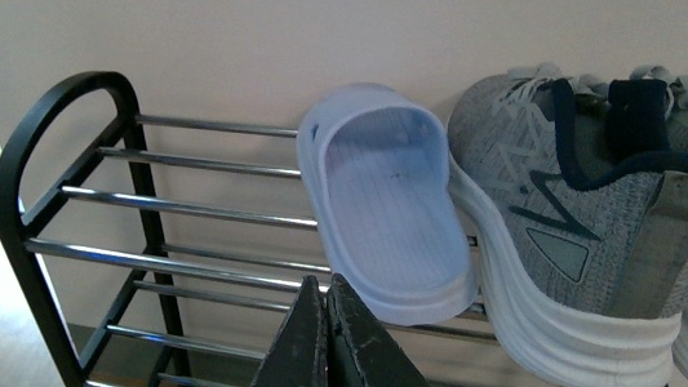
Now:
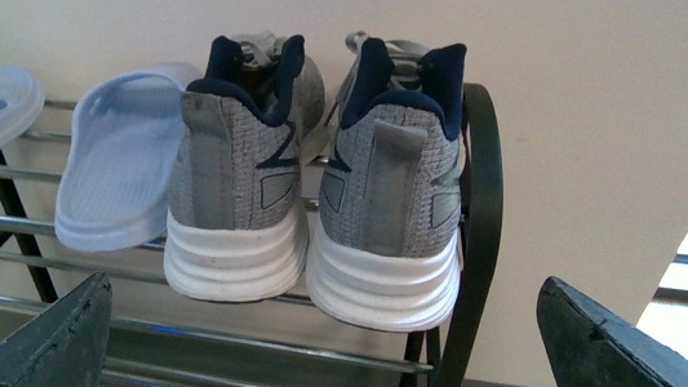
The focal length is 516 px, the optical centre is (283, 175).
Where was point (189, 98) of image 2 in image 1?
moved
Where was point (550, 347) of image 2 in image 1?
on the gripper
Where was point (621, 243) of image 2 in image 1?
hidden
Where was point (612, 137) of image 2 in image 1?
hidden
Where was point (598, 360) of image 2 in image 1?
on the gripper
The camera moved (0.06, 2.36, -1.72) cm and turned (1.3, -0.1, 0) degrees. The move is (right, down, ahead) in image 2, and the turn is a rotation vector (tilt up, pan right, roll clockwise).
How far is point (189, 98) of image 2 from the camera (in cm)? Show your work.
Same point in image 1: it moved, so can't triangulate
Depth ≈ 23.6 cm
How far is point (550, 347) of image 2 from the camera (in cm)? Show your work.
Same point in image 1: it moves with the camera, so can't triangulate
Depth ≈ 9.3 cm
